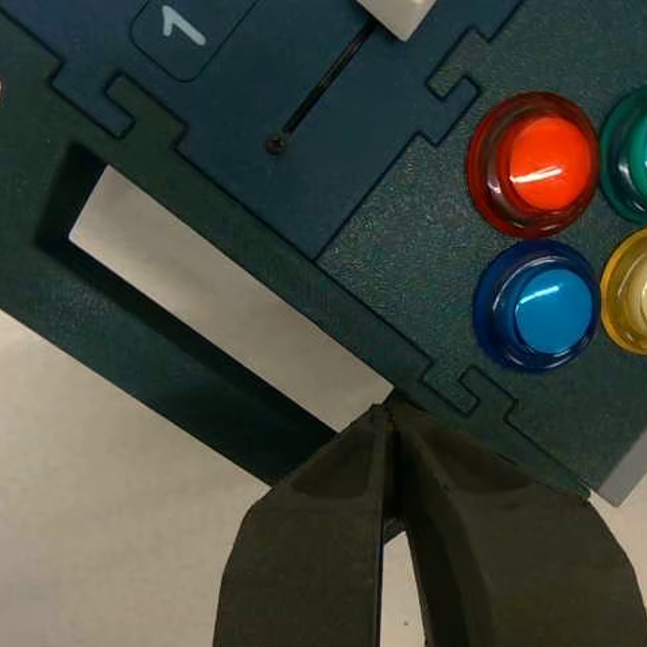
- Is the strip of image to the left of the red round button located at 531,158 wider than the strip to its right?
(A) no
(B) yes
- B
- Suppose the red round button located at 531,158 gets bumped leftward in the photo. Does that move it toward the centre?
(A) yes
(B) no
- A
